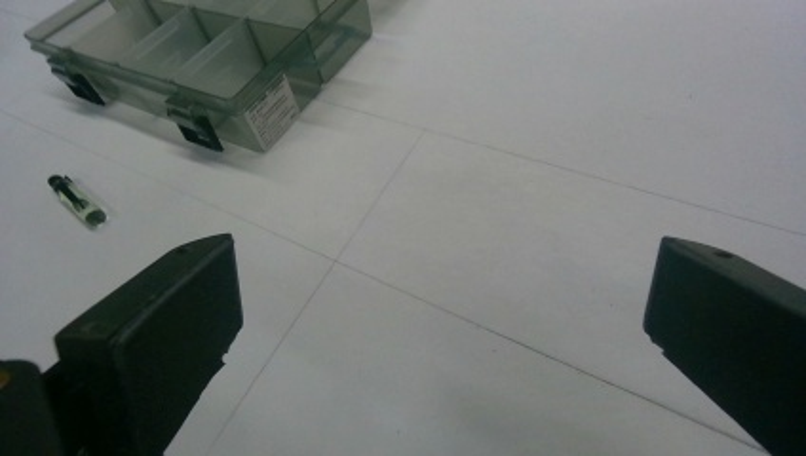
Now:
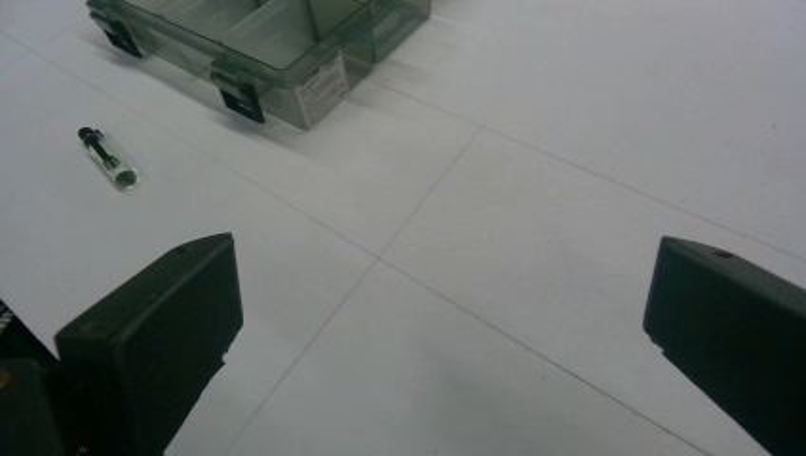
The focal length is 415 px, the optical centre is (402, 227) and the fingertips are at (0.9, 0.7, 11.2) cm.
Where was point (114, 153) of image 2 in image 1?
[83, 196]
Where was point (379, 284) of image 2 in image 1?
[338, 285]
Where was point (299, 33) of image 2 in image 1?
[248, 64]
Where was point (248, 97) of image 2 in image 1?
[202, 128]
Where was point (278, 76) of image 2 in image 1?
[230, 106]
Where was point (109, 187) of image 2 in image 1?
[80, 227]
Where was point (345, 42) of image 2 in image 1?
[288, 67]
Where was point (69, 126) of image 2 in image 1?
[39, 175]
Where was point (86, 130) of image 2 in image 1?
[55, 177]
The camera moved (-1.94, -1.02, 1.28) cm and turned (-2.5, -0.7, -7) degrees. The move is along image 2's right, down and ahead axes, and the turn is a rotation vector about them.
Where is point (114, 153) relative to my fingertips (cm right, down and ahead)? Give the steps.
Same point in image 1: (83, 196)
Lens distortion: small
Without the rotation = (83, 196) rotated by (2.5, 0.7, 7) degrees = (96, 140)
Shift in x = 96 - 114 = -18 px
Pixels from centre = 96 - 402 = -306 px
Depth = (focal length * move right - pixels from centre * move ahead) / shift = (415 * (-1.94) - (-306) * 1.28) / (-18) = (-805.1 - (-391.68)) / (-18) = -413.42 / (-18) = 23.0 cm
Right of the camera = (x - centre x) * depth / focal length = (114 - 402) * 23.0 / 415 = -16.0 cm
Down from the camera = (y - centre y) * depth / focal length = (153 - 227) * 23.0 / 415 = -4.1 cm
Offset = (right, down, depth) - fingertips = (-16.0, -4.1, 23.0) - (0.9, 0.7, 11.2) = (-16.9, -4.8, 11.8) cm
Between the fingers? no
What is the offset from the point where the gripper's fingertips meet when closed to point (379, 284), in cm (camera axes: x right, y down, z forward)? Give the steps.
Same point in image 1: (338, 285)
Lens distortion: small
Without the rotation = (338, 285) rotated by (2.5, 0.7, 7) degrees = (338, 259)
Shift in x = 338 - 379 = -41 px
Pixels from centre = 338 - 402 = -64 px
Depth = (focal length * move right - pixels from centre * move ahead) / shift = (415 * (-1.94) - (-64) * 1.28) / (-41) = (-805.1 - (-81.92)) / (-41) = -723.18 / (-41) = 17.6 cm
Right of the camera = (x - centre x) * depth / focal length = (379 - 402) * 17.6 / 415 = -1.0 cm
Down from the camera = (y - centre y) * depth / focal length = (284 - 227) * 17.6 / 415 = 2.4 cm
Offset = (right, down, depth) - fingertips = (-1.0, 2.4, 17.6) - (0.9, 0.7, 11.2) = (-1.9, 1.7, 6.4) cm
Between the fingers? no
